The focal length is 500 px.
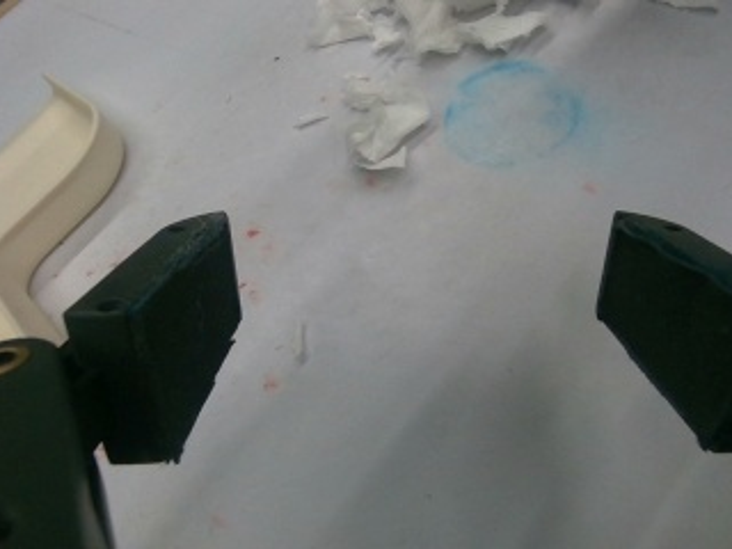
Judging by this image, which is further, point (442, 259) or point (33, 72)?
point (33, 72)

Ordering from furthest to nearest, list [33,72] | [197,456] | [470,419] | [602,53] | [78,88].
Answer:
[33,72], [78,88], [602,53], [197,456], [470,419]

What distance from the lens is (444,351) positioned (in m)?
0.14

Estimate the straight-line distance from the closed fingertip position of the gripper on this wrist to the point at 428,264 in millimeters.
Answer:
44

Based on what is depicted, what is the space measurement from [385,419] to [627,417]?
0.06m

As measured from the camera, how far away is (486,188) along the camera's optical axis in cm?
15.6

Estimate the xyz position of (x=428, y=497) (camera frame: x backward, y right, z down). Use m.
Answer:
(-0.118, 0.015, 0.054)

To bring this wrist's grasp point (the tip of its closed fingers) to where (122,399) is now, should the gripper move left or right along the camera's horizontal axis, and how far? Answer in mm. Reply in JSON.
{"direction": "left", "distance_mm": 46}

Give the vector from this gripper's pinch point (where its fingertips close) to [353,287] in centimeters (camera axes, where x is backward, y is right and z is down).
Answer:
(-4.8, -1.5, 0.8)

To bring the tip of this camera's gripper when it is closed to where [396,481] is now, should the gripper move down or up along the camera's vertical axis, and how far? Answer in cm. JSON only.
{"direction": "down", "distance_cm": 5.6}

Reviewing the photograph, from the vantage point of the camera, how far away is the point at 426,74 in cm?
19.1

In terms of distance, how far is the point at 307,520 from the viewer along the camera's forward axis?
12.6cm

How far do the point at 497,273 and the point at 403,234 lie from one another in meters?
0.03

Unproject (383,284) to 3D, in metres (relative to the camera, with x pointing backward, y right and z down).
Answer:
(-0.152, 0.005, 0.003)

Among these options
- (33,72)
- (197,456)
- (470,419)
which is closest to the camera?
(470,419)

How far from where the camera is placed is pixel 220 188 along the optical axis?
0.651ft

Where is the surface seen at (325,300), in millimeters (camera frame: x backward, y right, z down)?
(-156, -12, 8)

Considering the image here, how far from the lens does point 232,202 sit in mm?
192

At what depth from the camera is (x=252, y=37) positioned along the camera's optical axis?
246 mm

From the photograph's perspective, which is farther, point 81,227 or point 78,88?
point 78,88

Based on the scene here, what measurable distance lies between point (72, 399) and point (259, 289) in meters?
0.10

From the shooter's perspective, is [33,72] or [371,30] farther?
[33,72]

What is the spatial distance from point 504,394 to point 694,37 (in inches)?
5.31

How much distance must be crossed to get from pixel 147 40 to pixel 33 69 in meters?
0.09

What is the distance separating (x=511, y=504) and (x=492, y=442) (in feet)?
0.05

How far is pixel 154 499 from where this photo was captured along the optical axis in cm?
14.3

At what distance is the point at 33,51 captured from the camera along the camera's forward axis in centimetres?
32.5
